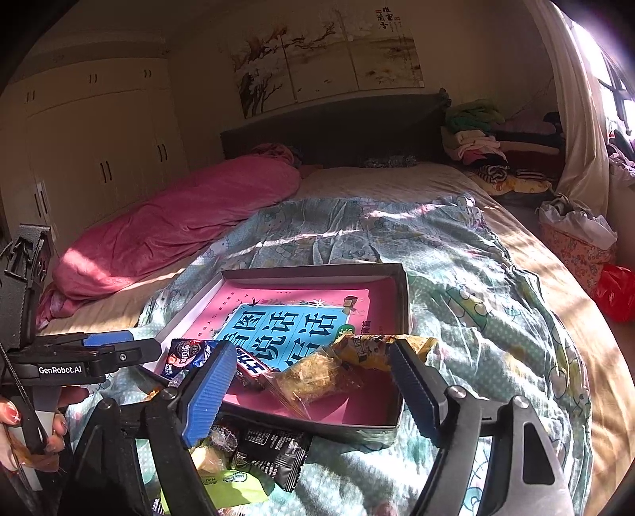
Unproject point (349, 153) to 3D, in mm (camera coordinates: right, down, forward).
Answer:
(285, -1026, 1809)

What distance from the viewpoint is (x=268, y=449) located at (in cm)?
14.8

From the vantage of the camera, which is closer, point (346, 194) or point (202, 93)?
point (346, 194)

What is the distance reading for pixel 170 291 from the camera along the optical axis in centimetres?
41.6

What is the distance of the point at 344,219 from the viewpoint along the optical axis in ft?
1.913

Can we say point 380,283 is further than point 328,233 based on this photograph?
No

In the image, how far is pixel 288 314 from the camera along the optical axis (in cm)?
31.7

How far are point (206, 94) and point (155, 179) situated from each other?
1122 millimetres

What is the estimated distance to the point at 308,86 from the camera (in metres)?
1.758

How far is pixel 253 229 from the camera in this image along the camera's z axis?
0.681 metres

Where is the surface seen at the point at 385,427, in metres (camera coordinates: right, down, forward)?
(0.047, 0.099, 0.135)

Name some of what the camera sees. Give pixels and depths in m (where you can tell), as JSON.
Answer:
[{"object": "yellow snack pack", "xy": [377, 346], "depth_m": 0.180}, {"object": "clear-wrapped pastry", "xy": [318, 376]}, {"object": "black pack", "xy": [274, 448], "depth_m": 0.149}, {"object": "bag", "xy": [580, 238]}, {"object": "green patterned bedspread", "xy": [477, 286], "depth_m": 0.288}, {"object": "shallow box", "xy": [401, 302]}]

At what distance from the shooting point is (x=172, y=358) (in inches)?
9.47

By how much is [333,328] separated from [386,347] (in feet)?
0.368

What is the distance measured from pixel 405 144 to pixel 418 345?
1.928 metres

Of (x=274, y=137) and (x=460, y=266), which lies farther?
(x=274, y=137)

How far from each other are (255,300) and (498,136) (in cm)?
174.1

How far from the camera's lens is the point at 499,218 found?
49.1cm
